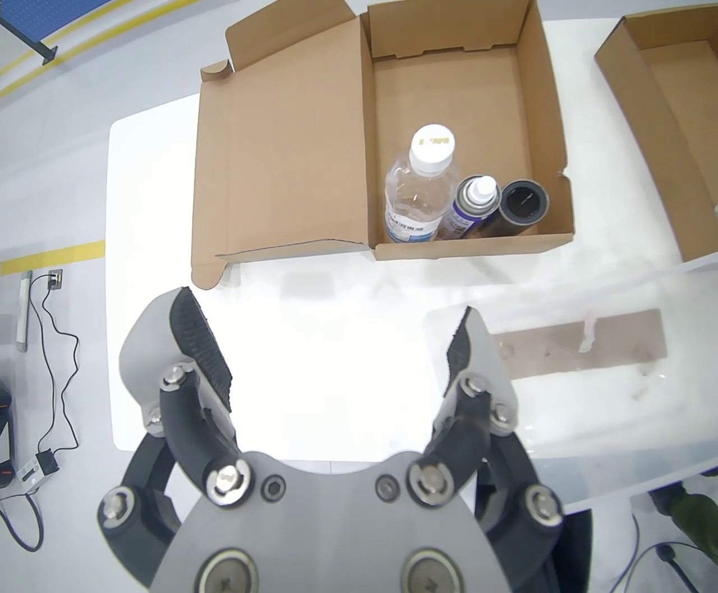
Operator: What's the depth to the black tube at (520, 205)?
Robot: 0.29m
Operator: Estimate the real-world distance between the spray can at (473, 205) and the black tube at (520, 205).
Robot: 0.08m
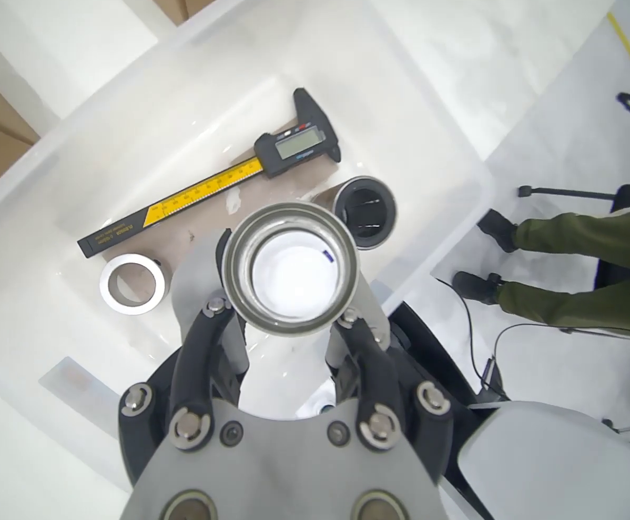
Operator: What's the depth to the short steel sleeve at (232, 276)?
Robot: 0.09m
Operator: Estimate the real-world distance between the short steel sleeve at (232, 276) and the dark-lined bushing at (364, 219).
Robot: 0.13m
